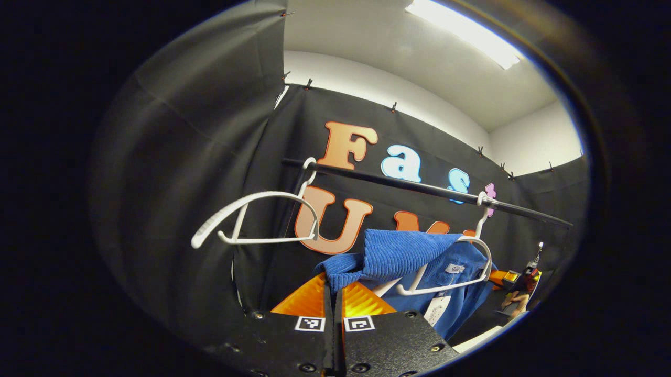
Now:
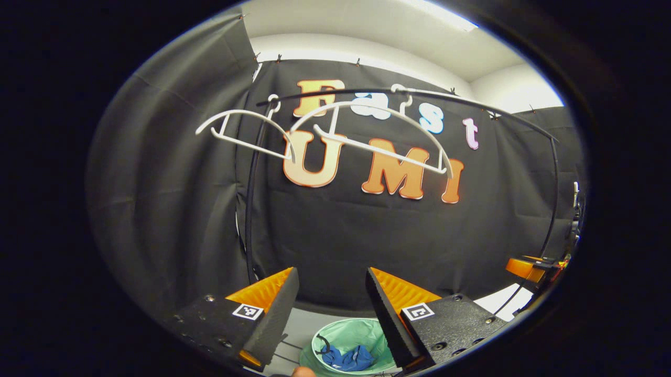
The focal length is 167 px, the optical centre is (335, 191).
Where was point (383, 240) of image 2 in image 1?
hidden
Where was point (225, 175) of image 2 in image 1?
hidden
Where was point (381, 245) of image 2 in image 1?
hidden
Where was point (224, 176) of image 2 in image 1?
hidden
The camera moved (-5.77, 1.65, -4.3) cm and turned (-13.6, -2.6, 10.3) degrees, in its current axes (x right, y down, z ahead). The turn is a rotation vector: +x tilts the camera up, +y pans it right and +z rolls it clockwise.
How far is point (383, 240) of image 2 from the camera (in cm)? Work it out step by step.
Same point in image 1: hidden, so can't triangulate
Estimated depth ≈ 84.4 cm
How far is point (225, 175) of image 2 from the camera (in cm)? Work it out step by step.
Same point in image 1: hidden, so can't triangulate
Estimated depth ≈ 73.2 cm
